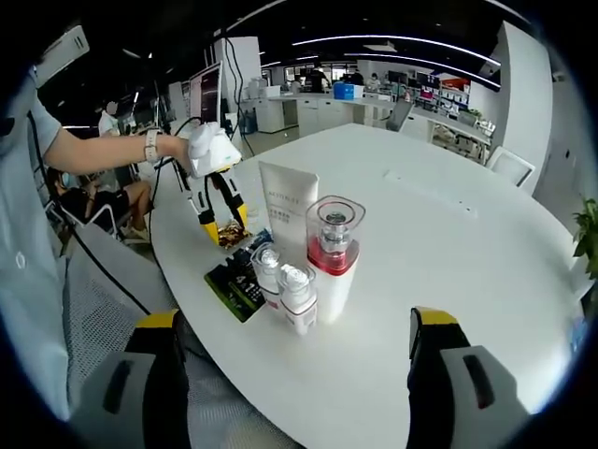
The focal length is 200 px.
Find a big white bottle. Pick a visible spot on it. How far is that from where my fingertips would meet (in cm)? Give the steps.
Where the fingertips would meet: pixel (313, 304), depth ≈ 12.8 cm
Big white bottle: pixel (334, 217), depth ≈ 13.8 cm
Ahead = object depth − fingertip depth = 13.8 − 12.8 = 1.0 cm
Right of the fingertips ≈ 1.6 cm
Down from the fingertips ≈ -6.0 cm
Distance = √(ahead² + right² + down²) = √(1.0² + 1.6² + (-6.0)²) = 6.3 cm
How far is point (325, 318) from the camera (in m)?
0.212
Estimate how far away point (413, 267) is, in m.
0.277
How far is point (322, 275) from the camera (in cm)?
15.6
